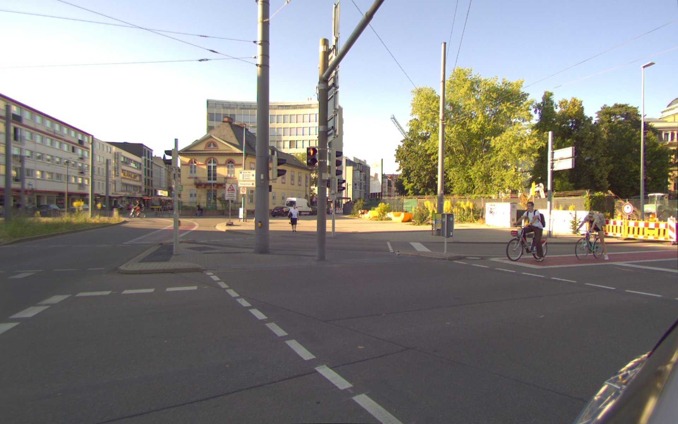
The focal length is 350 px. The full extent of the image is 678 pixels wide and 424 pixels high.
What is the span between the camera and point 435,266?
8.81 m

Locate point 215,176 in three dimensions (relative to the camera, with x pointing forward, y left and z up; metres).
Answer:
(52.19, 17.63, 4.49)

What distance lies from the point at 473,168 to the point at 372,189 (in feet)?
61.3

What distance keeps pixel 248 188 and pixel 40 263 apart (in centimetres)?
4549

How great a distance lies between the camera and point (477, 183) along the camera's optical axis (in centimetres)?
5448

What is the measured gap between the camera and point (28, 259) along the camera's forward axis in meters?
9.26

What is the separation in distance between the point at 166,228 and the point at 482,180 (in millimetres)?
42632

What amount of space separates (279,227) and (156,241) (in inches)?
417

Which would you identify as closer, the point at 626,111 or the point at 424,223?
the point at 424,223

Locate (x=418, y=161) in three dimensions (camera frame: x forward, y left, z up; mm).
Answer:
(60044, -14488, 7713)

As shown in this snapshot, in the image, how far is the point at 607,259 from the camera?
424 inches

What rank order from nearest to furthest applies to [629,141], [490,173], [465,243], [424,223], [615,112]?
[465,243], [424,223], [490,173], [629,141], [615,112]

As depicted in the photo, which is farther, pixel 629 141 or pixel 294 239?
pixel 629 141

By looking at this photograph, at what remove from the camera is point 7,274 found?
24.1 ft

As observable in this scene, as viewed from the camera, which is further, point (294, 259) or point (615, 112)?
point (615, 112)

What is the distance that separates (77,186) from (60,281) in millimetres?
79278

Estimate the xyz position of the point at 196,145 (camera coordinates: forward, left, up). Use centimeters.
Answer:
(5223, 2053, 904)

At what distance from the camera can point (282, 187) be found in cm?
6426

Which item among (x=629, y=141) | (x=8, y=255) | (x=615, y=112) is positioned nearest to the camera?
(x=8, y=255)

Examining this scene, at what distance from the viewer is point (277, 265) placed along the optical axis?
28.9ft

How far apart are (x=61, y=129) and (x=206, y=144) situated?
33774 millimetres

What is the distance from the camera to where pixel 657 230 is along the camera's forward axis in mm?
22011

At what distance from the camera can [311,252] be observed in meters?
11.3
